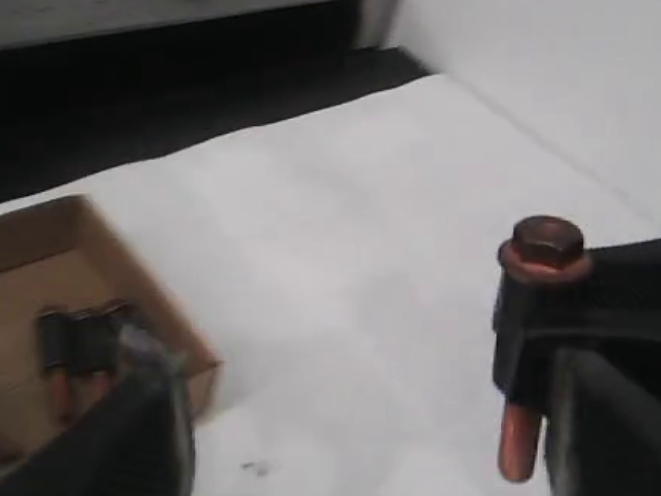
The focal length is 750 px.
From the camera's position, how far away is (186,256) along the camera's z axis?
535mm

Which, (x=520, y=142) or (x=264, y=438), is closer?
(x=264, y=438)

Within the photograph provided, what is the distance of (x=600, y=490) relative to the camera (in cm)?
9.9

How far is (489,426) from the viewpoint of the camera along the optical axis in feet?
1.636

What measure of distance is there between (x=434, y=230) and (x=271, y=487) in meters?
0.271

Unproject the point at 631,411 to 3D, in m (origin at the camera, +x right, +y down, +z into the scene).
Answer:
(0.037, 0.020, 0.094)

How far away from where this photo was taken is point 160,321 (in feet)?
1.490

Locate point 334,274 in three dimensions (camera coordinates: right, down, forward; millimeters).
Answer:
(3, 20, 559)

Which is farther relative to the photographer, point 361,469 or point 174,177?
point 174,177

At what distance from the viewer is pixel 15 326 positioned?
0.461m

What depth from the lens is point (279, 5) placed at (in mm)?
704

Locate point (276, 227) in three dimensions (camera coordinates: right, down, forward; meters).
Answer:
(-0.041, -0.016, 0.579)

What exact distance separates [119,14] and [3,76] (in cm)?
10.7

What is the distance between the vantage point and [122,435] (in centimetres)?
9.4

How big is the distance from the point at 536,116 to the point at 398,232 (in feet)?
0.765

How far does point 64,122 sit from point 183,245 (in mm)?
155

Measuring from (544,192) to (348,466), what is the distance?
0.362 m

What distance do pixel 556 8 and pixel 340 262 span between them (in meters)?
0.327

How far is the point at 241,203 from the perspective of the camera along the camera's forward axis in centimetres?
58.7

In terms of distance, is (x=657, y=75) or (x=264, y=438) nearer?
(x=264, y=438)

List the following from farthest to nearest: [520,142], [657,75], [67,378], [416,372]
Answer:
1. [520,142]
2. [657,75]
3. [416,372]
4. [67,378]

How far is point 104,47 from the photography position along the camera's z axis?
606 millimetres

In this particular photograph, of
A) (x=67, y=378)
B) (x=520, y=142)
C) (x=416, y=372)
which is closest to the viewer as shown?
(x=67, y=378)
